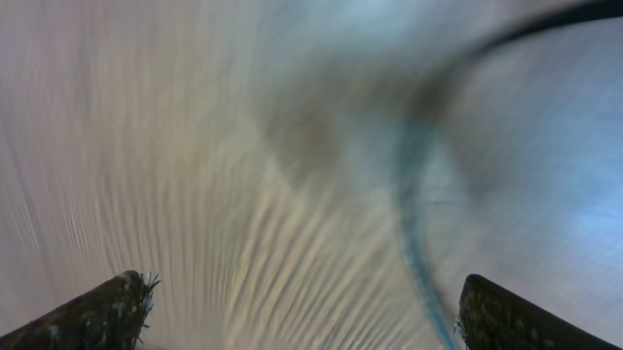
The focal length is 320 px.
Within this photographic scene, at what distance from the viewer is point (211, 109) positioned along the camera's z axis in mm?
154

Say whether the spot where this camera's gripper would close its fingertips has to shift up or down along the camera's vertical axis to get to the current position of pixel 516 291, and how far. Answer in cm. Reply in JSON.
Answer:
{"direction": "down", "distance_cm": 2.0}

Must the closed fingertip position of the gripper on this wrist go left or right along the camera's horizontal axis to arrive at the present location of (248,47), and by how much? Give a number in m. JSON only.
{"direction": "left", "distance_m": 0.025}

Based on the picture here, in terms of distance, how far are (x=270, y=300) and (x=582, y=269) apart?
6.64 inches

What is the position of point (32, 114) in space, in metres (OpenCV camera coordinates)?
(-0.181, -0.039, 0.205)

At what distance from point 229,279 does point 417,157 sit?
0.154 m

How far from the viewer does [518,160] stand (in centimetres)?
11.7

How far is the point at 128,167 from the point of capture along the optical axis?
0.646 feet

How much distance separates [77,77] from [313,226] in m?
0.156

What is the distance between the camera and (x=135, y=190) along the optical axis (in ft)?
0.673

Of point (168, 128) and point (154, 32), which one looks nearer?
point (154, 32)

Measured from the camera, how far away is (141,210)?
0.701 ft

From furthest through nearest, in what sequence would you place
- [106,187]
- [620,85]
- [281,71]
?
[106,187], [281,71], [620,85]

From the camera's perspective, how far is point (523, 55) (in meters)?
0.102

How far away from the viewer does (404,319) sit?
0.581 feet

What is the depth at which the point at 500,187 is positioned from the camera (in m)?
0.124

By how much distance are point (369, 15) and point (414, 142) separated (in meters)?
0.051

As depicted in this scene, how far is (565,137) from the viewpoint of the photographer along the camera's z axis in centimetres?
10.9

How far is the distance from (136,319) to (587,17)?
15.5 centimetres

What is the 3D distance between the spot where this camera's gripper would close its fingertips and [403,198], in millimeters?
67

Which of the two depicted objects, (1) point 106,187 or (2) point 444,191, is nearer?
(2) point 444,191

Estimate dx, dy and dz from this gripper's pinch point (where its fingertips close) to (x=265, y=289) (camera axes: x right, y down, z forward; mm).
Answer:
(-28, 41, 113)

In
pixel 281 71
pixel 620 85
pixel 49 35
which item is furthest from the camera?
pixel 49 35

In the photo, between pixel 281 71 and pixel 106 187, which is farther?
pixel 106 187

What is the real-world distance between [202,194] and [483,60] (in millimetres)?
153

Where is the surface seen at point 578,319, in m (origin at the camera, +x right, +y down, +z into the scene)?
(0.121, 0.065, 0.140)

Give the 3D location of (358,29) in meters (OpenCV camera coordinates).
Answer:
(0.018, -0.053, 0.115)
